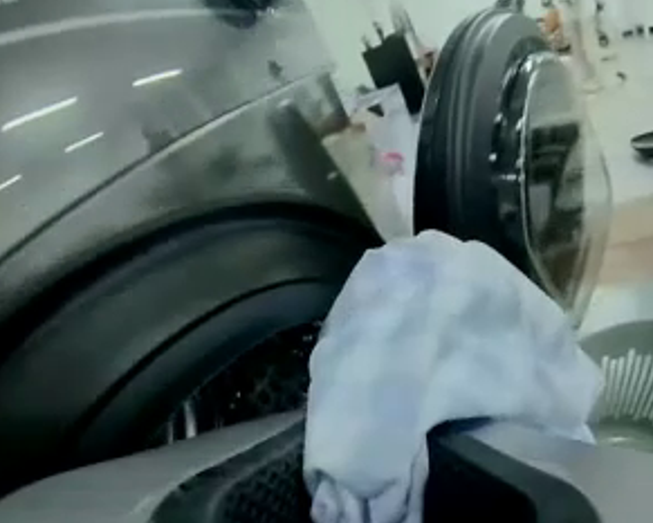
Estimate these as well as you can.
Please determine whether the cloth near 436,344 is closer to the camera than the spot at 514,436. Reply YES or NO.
NO
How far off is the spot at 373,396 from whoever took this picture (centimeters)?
9.1 centimeters
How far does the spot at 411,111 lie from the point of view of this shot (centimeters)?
263.7 centimeters
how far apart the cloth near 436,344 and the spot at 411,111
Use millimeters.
2930 millimeters
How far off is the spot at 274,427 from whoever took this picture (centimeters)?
9.4 centimeters
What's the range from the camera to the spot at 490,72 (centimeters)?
25.1 centimeters
